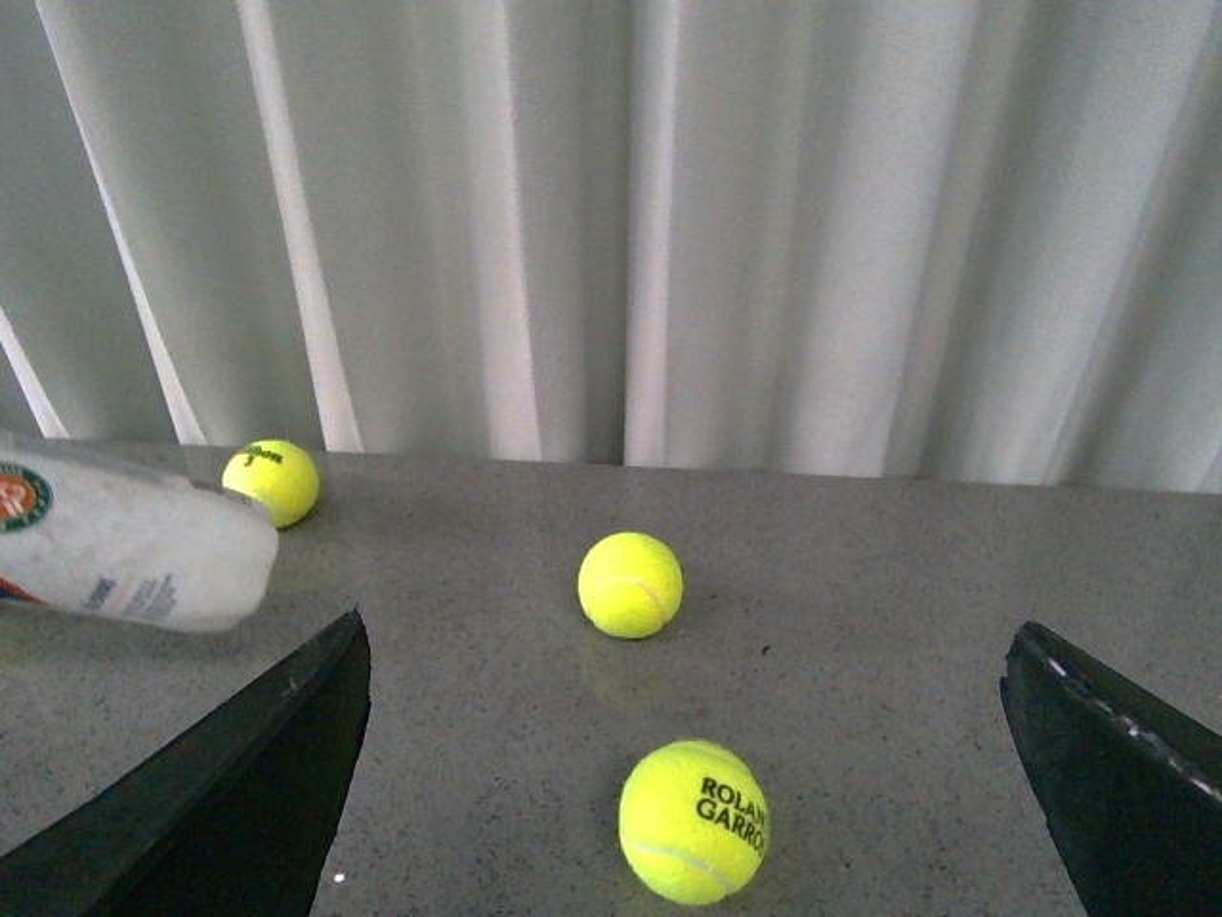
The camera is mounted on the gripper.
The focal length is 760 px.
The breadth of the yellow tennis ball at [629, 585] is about 67 mm.
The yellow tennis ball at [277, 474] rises 69 mm from the table.
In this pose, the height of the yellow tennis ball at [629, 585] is 63 mm.
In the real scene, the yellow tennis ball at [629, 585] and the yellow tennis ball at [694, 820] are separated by 169 mm, point to point.
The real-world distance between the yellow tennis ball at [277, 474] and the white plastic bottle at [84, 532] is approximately 187 mm.
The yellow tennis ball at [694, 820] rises 65 mm from the table.
